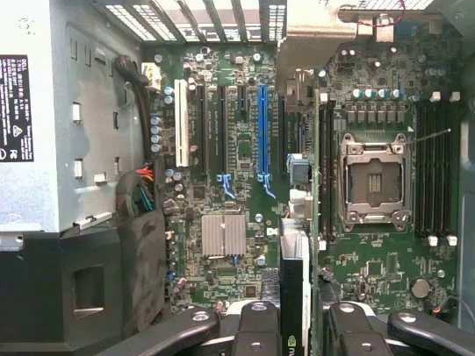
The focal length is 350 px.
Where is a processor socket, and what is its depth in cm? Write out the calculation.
Position in the image: (373, 169)
Edges: (374, 143), (374, 223)
Span in the image = 223 - 143 = 80 px
True span: about 8.3 cm
Distance = focal length * true span / span in the image = 350 * 8.3 / 80 = 36.3 cm
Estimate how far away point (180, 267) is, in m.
0.363
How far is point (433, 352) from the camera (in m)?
0.090
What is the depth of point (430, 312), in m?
0.367
